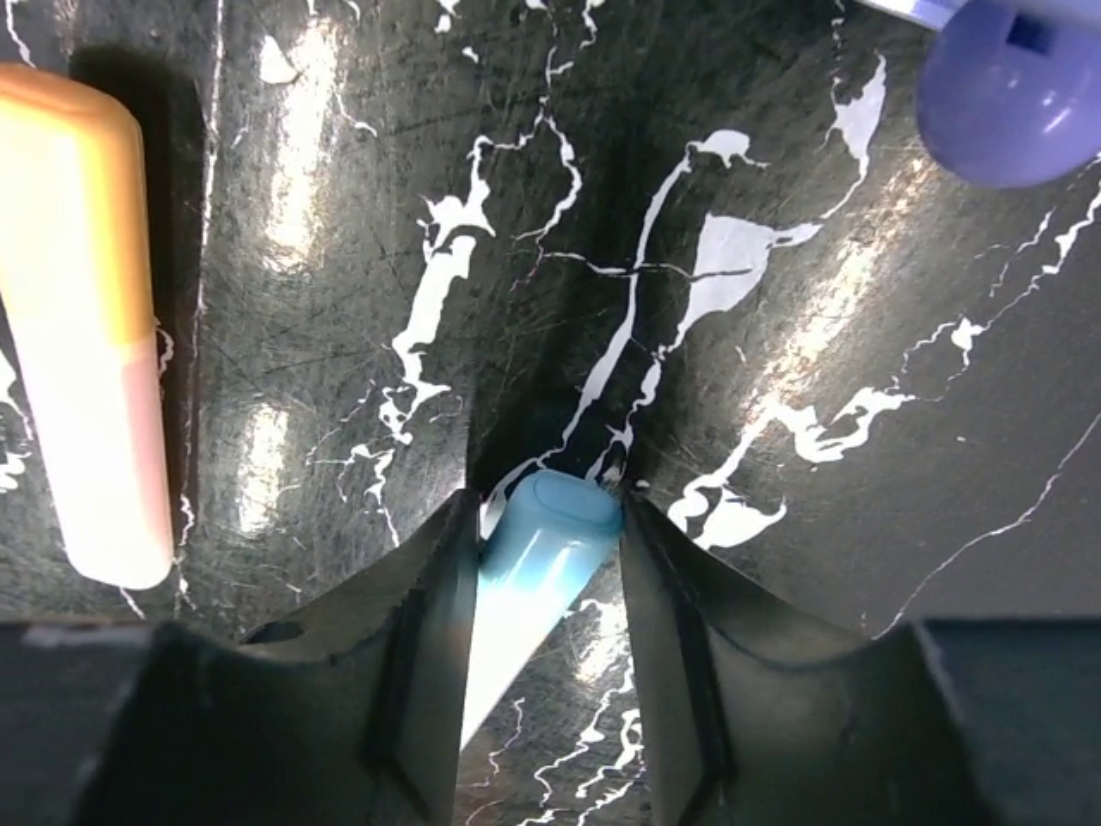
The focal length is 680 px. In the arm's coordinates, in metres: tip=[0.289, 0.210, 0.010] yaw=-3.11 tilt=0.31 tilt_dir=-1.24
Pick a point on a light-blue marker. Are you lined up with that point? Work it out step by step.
Light-blue marker: pixel (535, 577)
Spot straight below the gripper: (549, 508)
Offset right in the picture ≈ -0.001 m
Offset up in the picture ≈ -0.005 m
Picture right, in the arm's axes = (cos(yaw), sin(yaw)) = (cos(-3.11), sin(-3.11)) = (-1.000, -0.032)
Picture up, in the arm's axes = (-sin(yaw), cos(yaw)) = (0.032, -1.000)
Move = offset right · picture right + offset up · picture up = -0.001 · (-1.000, -0.032) + (-0.005) · (0.032, -1.000) = (0.001, 0.005) m
New position = tip + move = (0.289, 0.210) + (0.001, 0.005) = (0.290, 0.215) m
Distance to move = √(0.001² + 0.005²) = 0.005 m
Lined up (within 0.02 m)? 0.005 < 0.02, so yes
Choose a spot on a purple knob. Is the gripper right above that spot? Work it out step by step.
Purple knob: pixel (1007, 88)
Spot straight below the gripper: (549, 508)
Offset right in the picture ≈ 0.049 m
Offset up in the picture ≈ 0.089 m
Picture right, in the arm's axes = (cos(yaw), sin(yaw)) = (cos(-3.11), sin(-3.11)) = (-1.000, -0.032)
Picture up, in the arm's axes = (-sin(yaw), cos(yaw)) = (0.032, -1.000)
Move = offset right · picture right + offset up · picture up = 0.049 · (-1.000, -0.032) + 0.089 · (0.032, -1.000) = (-0.046, -0.091) m
New position = tip + move = (0.289, 0.210) + (-0.046, -0.091) = (0.243, 0.119) m
Distance to move = √((-0.046)² + (-0.091)²) = 0.102 m
Lined up (within 0.02 m)? 0.102 ≥ 0.02, so no
